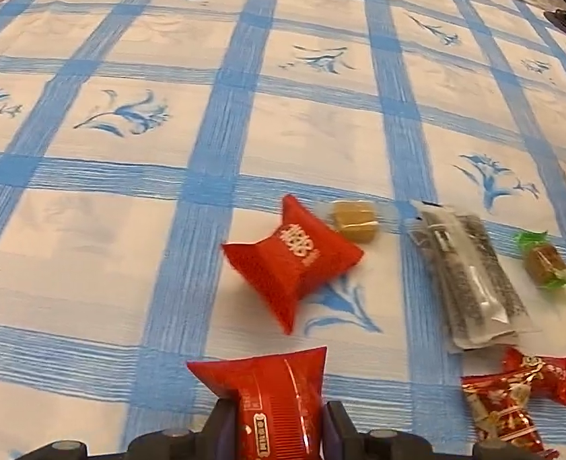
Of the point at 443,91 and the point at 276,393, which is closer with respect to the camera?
the point at 276,393

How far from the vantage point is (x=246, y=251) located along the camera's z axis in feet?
0.69

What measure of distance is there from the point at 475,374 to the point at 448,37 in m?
0.38

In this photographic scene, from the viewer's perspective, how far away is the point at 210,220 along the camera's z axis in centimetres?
25.6

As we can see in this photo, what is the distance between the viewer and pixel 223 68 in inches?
14.03

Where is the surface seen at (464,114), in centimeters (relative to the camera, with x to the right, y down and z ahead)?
(14.1, -9.3, 36.9)

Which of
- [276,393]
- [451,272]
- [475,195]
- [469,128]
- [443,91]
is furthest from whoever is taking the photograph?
[443,91]

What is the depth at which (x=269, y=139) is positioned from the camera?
0.31 metres

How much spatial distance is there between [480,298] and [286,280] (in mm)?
93

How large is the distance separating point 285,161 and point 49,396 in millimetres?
183

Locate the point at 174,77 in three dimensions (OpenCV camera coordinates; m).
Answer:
(-0.076, -0.110, 0.342)

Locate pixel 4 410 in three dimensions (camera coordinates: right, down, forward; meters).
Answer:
(-0.115, 0.071, 0.173)

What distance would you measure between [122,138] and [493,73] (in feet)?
1.12

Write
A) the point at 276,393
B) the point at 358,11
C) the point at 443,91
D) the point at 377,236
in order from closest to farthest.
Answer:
the point at 276,393 < the point at 377,236 < the point at 443,91 < the point at 358,11

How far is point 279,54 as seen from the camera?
1.255ft

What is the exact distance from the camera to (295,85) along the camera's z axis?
0.35 metres

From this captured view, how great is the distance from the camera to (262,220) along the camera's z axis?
26.2 cm

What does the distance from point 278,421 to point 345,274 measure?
4.64 inches

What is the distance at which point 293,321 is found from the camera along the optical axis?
20.8 centimetres

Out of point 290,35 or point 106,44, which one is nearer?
point 106,44

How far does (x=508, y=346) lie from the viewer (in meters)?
0.23

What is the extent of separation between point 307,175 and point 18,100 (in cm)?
20.7
